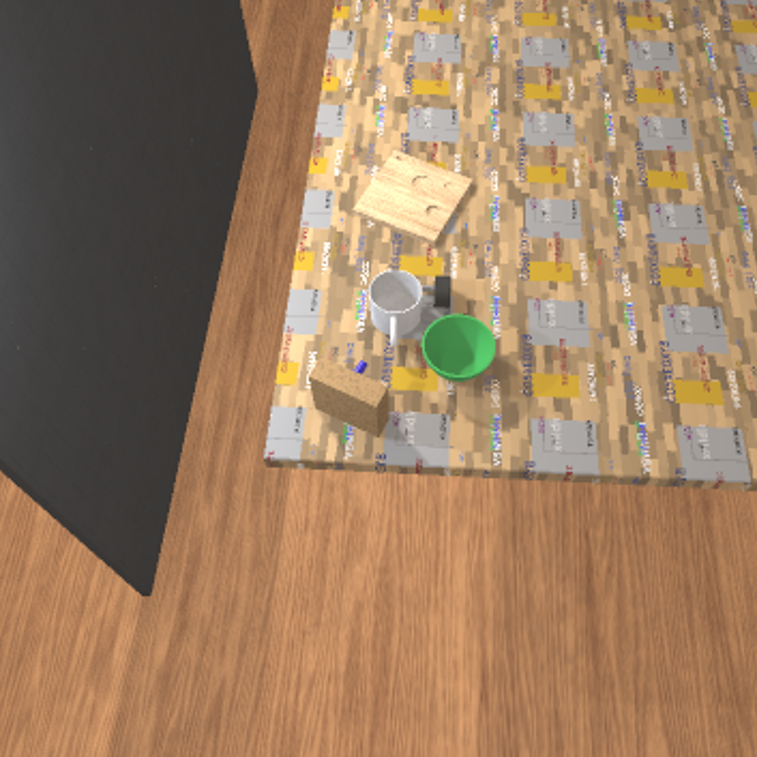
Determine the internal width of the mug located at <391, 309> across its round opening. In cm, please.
7.0
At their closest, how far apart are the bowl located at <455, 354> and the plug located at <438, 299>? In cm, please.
4.5
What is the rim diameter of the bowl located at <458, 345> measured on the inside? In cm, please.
9.2
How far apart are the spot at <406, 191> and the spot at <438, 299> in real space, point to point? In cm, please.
22.1
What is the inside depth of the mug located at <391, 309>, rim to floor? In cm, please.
5.2
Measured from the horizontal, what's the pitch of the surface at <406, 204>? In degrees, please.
0
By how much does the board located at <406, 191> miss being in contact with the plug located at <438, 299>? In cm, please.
7.4
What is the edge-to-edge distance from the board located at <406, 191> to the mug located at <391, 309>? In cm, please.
10.1
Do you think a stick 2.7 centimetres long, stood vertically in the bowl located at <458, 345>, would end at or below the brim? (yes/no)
yes
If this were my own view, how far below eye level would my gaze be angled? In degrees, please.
61
